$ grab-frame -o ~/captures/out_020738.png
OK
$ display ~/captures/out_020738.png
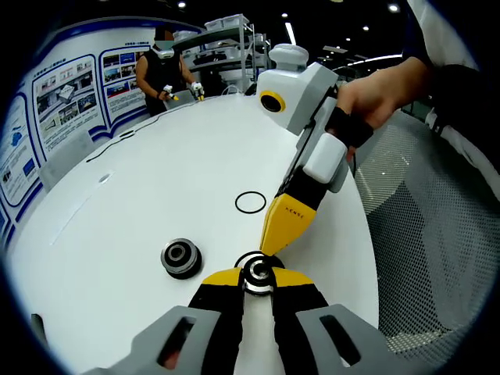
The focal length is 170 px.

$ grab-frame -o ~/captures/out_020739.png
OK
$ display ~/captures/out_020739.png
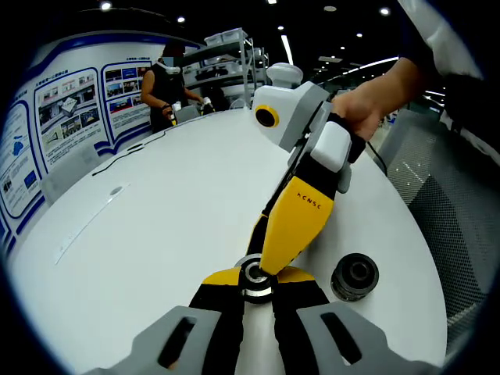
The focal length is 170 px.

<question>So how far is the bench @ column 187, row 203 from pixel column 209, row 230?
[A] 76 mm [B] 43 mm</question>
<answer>[A]</answer>
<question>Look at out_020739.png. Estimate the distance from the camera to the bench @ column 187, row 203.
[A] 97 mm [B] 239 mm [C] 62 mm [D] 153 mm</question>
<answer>[B]</answer>
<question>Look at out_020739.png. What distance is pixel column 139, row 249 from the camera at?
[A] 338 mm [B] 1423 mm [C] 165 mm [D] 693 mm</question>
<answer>[C]</answer>
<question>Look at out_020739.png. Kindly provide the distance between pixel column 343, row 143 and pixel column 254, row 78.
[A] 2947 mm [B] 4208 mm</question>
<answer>[A]</answer>
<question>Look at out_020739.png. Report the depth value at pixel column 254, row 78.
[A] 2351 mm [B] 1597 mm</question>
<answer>[A]</answer>
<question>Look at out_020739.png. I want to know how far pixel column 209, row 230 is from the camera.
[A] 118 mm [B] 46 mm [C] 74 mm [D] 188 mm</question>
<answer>[D]</answer>
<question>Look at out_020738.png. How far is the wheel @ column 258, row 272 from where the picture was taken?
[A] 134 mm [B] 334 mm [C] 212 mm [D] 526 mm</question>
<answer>[A]</answer>
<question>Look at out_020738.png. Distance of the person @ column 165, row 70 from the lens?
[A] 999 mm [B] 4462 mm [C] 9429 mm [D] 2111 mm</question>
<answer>[A]</answer>
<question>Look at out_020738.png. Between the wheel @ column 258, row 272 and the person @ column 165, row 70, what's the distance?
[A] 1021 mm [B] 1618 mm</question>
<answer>[B]</answer>
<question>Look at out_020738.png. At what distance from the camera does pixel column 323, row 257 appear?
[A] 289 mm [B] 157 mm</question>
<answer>[B]</answer>
